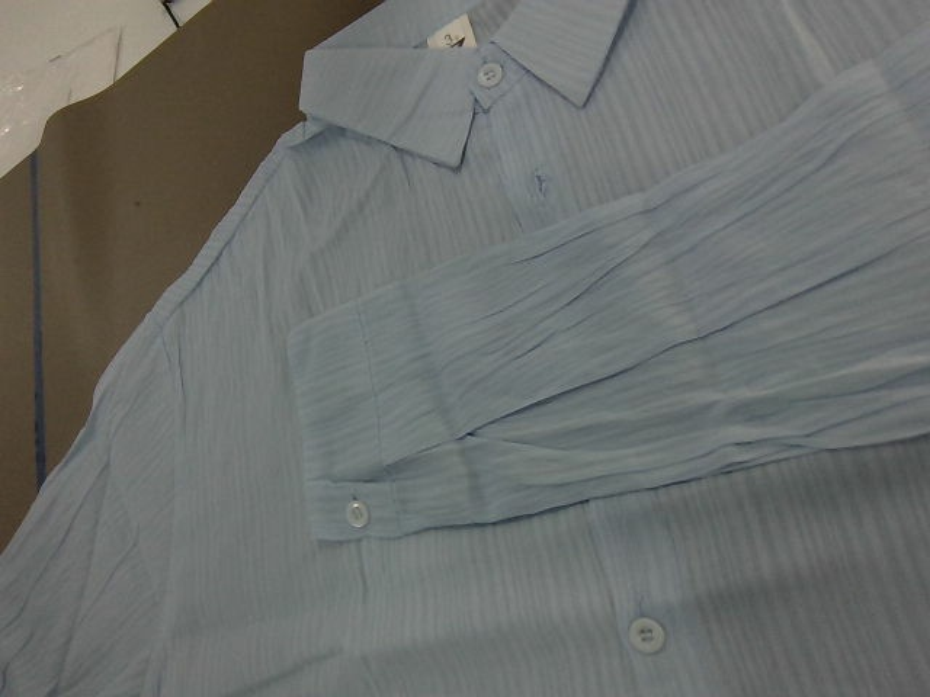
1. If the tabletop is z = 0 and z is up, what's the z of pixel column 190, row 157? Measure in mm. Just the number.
0
